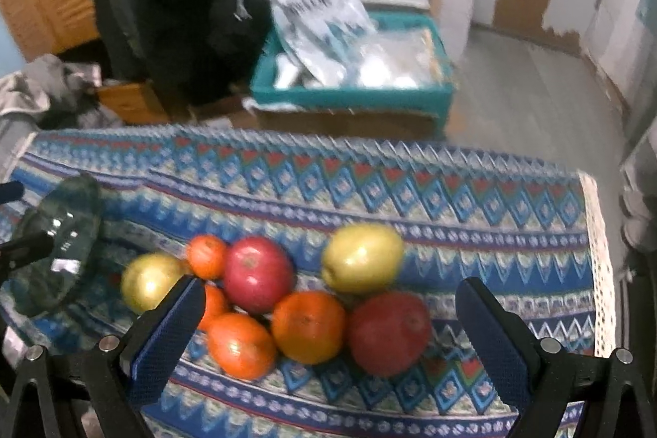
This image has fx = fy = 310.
Were this image turned on its side clockwise, would the green pear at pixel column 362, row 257 be shown below or above the dark red apple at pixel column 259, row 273? below
A lid slides in horizontally and hides the green pear only after hiding the dark red apple. From which side of the image does it enter: left or right? left
